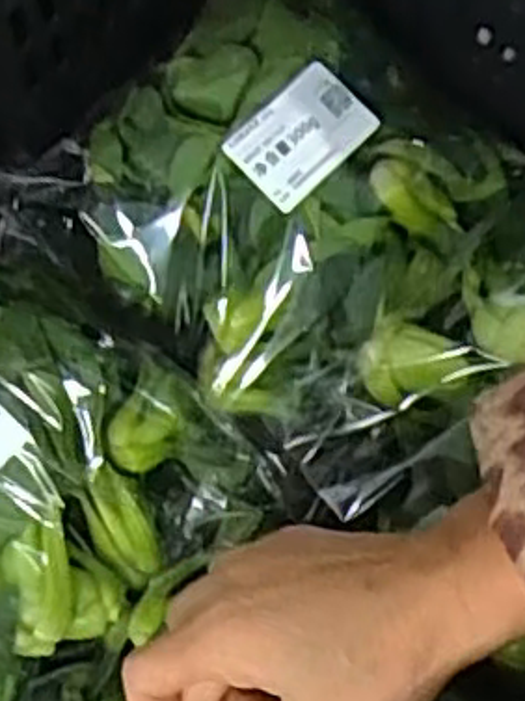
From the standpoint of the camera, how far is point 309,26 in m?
0.503

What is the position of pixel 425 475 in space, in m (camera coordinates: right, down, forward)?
(0.068, 0.052, 0.471)

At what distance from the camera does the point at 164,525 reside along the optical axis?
497 mm

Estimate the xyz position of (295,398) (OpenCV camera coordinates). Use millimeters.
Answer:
(15, 22, 510)

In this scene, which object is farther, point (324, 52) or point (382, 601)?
point (324, 52)

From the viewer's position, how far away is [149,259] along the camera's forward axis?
0.504m

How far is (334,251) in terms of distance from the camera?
0.492 metres

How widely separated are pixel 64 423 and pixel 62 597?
71 millimetres

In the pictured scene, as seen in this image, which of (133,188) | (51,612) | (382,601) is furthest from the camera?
(133,188)

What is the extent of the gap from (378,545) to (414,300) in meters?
0.168

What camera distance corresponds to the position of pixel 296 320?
50.2cm

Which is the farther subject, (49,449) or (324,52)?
(324,52)

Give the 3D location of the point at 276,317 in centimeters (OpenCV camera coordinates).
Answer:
(0.6, -1.5, 50.5)

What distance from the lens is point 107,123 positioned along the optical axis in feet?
1.622

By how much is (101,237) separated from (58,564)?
0.146m

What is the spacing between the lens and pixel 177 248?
0.502 meters

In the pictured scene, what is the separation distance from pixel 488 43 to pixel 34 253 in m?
0.225

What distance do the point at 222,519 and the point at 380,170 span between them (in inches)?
6.54

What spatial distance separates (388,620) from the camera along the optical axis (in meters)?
0.339

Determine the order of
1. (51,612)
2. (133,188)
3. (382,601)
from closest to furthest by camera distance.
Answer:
(382,601) → (51,612) → (133,188)

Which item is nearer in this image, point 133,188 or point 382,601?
point 382,601

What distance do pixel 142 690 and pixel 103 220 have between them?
0.713ft

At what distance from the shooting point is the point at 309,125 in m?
0.490
